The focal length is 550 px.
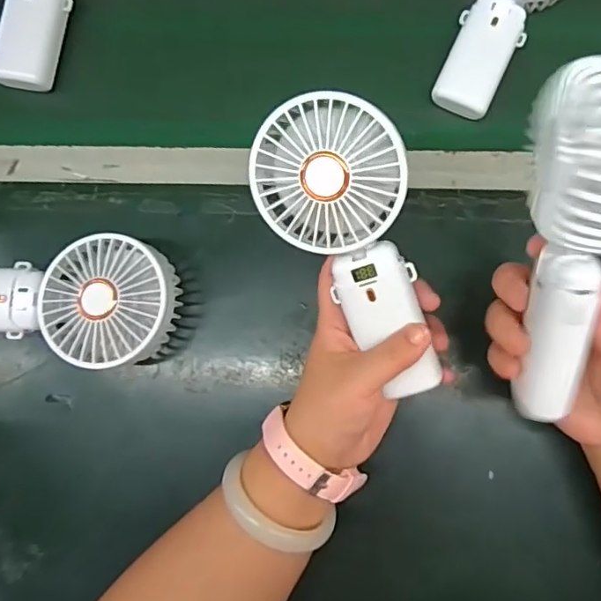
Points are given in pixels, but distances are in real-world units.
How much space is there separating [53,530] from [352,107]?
0.349 metres

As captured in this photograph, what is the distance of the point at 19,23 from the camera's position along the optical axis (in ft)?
1.434

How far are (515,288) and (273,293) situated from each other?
181mm

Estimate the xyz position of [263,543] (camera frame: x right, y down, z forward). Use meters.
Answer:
(-0.019, 0.141, 0.341)

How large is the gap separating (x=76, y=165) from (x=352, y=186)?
0.816 feet

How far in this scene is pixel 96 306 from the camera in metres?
0.375

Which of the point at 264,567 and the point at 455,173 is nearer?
the point at 264,567

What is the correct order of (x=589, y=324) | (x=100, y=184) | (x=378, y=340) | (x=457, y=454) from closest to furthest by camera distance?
(x=589, y=324), (x=378, y=340), (x=457, y=454), (x=100, y=184)

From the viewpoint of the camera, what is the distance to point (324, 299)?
0.344m

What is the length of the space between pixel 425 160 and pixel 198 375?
23.2 cm

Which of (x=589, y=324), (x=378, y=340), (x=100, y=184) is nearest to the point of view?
(x=589, y=324)

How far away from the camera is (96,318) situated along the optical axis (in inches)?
14.78

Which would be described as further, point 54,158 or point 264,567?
point 54,158

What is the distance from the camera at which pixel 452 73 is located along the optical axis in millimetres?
399

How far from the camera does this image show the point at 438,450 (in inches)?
15.27

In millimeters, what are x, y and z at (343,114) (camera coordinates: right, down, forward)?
(24, -101, 286)

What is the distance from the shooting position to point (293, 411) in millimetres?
346

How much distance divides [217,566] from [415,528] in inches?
5.32

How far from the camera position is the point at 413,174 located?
0.404 m

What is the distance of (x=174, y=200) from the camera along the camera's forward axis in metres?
0.424

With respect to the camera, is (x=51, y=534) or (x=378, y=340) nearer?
(x=378, y=340)

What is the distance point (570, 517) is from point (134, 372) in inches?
12.73

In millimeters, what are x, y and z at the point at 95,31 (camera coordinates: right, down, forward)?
(-169, -229, 466)
